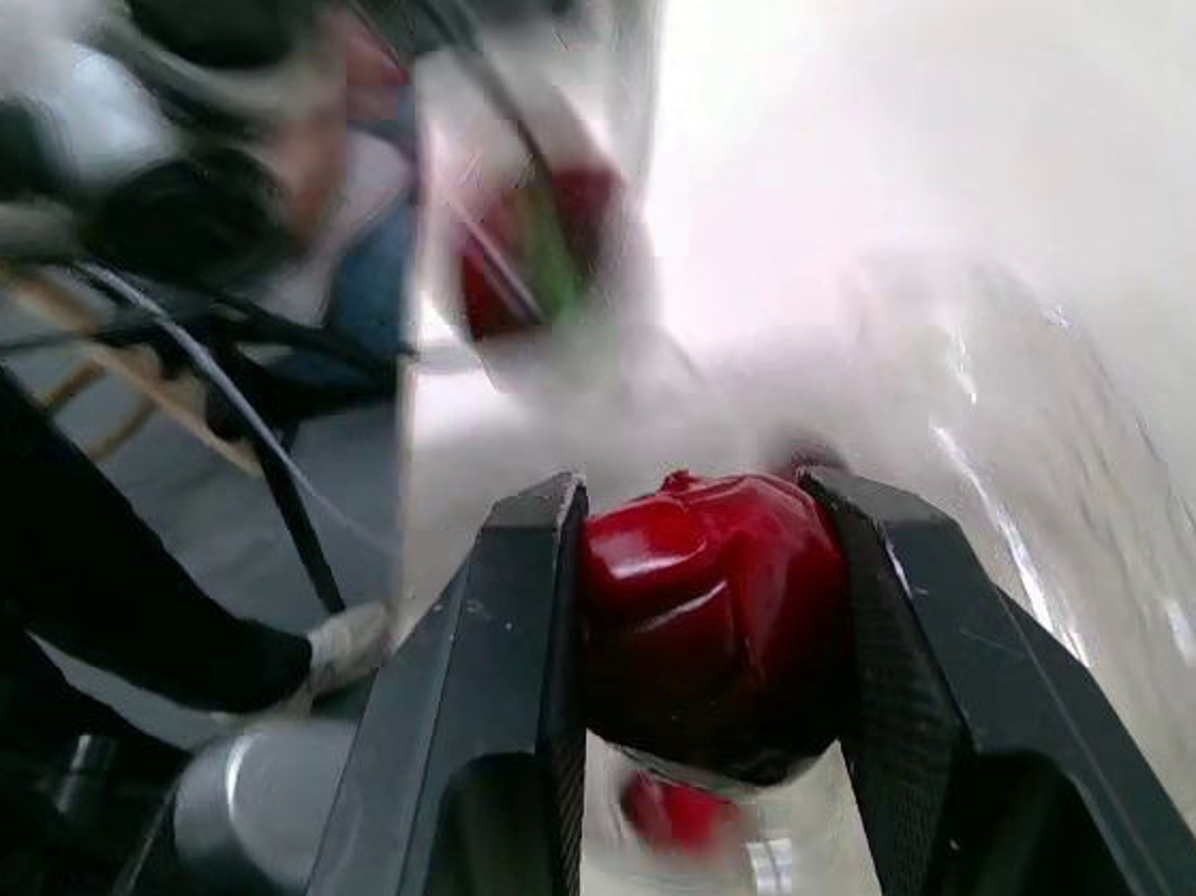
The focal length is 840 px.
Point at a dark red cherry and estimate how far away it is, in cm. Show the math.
Location: (707, 619)
Endpoints: (714, 480), (714, 777)
Size in the image = 777 - 480 = 297 px
True size ≈ 2.8 cm
Distance from the camera = focal length * true size / size in the image = 840 * 2.8 / 297 = 7.9 cm
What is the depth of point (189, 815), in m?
0.360
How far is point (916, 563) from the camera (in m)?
0.070
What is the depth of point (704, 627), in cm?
7.5
